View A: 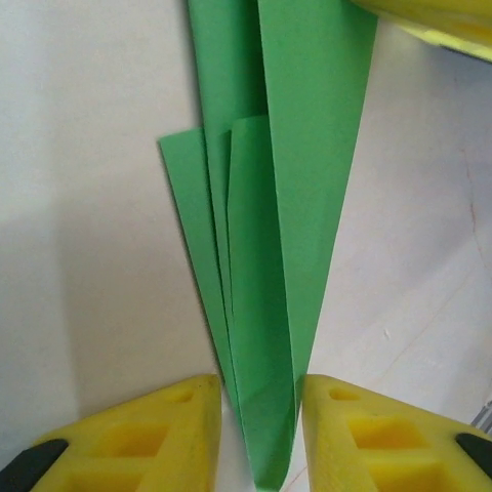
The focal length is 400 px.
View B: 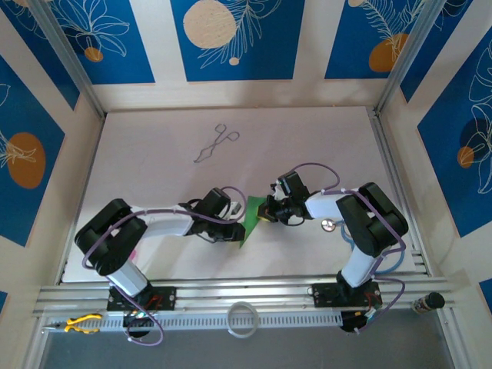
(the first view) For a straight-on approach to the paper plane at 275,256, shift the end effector 3 millimeters right and 31 millimeters up.
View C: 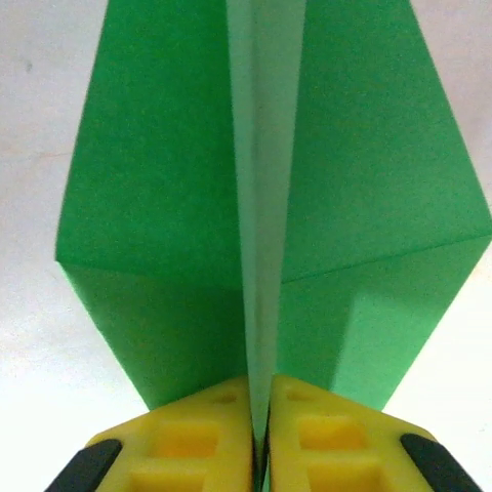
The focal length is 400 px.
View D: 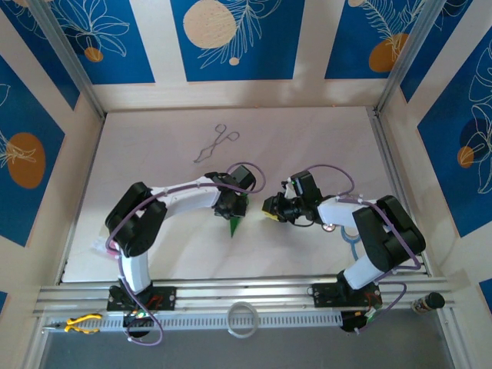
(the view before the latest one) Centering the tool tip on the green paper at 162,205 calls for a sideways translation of 20 millimeters left.
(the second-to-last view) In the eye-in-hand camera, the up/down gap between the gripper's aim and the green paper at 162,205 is 45 millimeters up.
